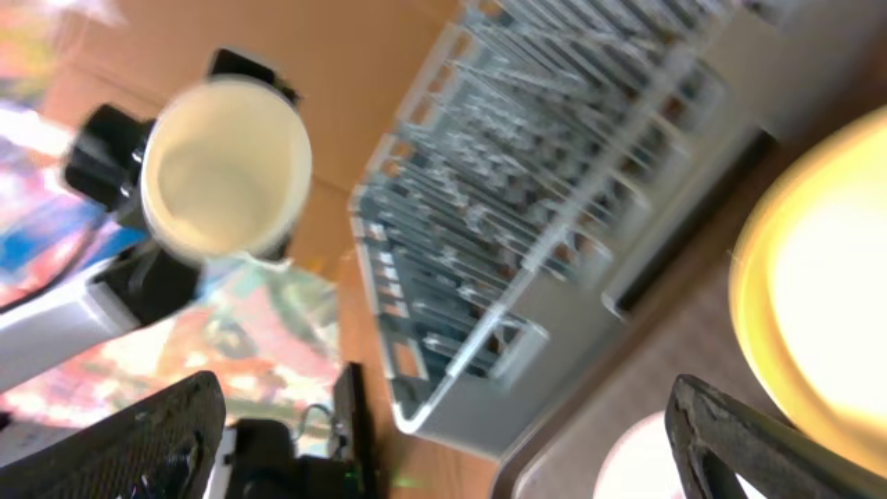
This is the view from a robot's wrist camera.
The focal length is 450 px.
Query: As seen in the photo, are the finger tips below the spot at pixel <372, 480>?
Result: No.
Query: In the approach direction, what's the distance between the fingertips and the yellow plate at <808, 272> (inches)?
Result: To be level with the yellow plate at <808, 272>, the gripper must still advance 5.6 in.
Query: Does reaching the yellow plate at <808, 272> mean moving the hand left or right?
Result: Relative to the gripper, the yellow plate at <808, 272> is on the right.
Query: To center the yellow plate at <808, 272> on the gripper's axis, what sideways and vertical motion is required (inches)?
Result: The sideways and vertical offset from the gripper's axis to the yellow plate at <808, 272> is 7.8 in right and 1.6 in down.
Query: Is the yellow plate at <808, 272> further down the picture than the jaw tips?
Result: No.
